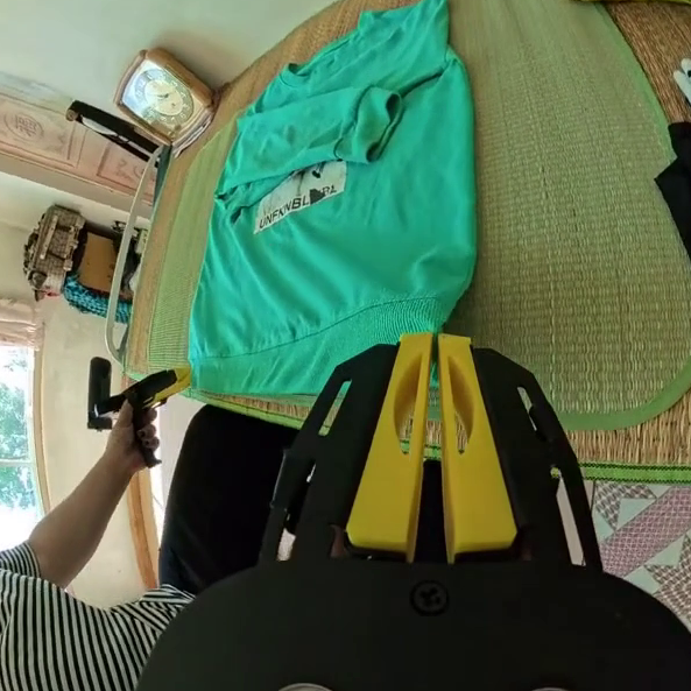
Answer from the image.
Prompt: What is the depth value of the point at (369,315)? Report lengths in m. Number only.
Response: 0.347

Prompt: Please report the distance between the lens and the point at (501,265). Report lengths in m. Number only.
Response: 0.268

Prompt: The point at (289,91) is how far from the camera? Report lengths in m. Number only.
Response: 0.595

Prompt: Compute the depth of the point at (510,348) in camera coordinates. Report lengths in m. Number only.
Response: 0.251

